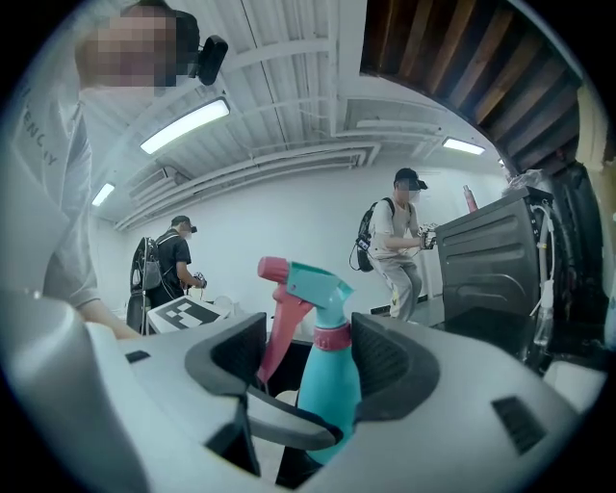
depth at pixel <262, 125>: 1.519 m
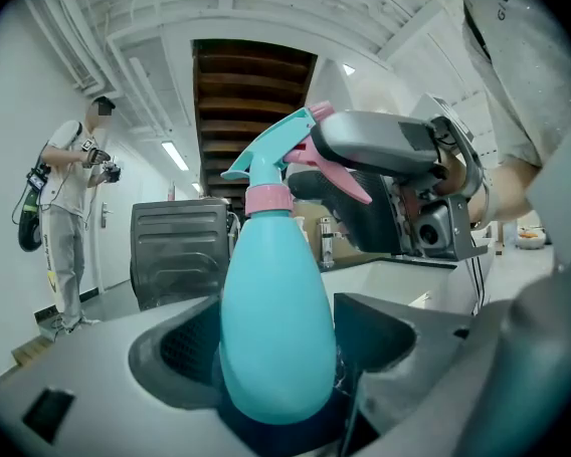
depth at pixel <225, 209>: 0.692 m
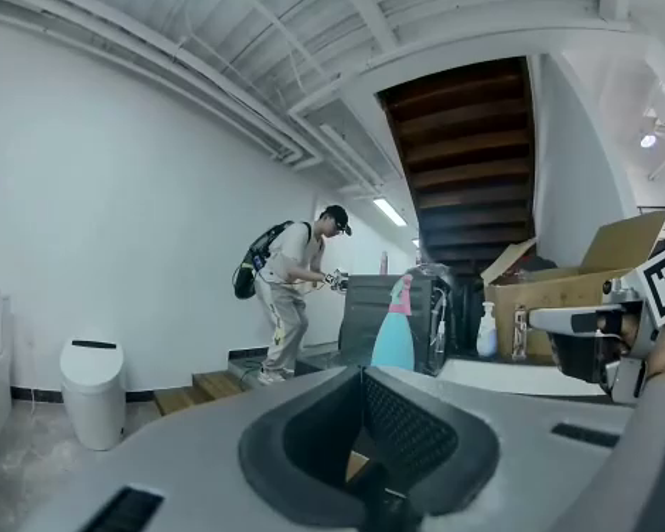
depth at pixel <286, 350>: 1.470 m
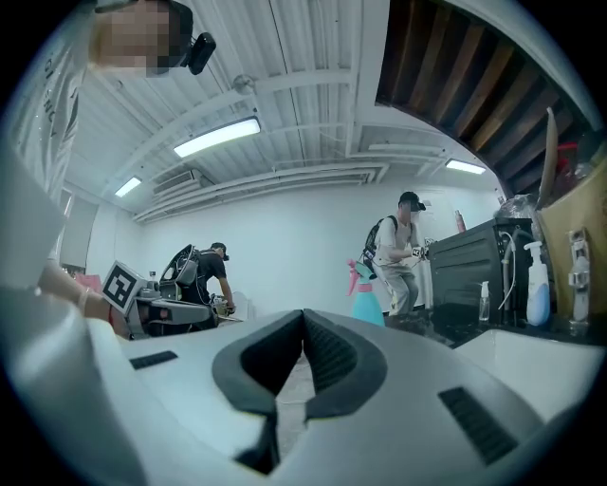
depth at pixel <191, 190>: 2.242 m
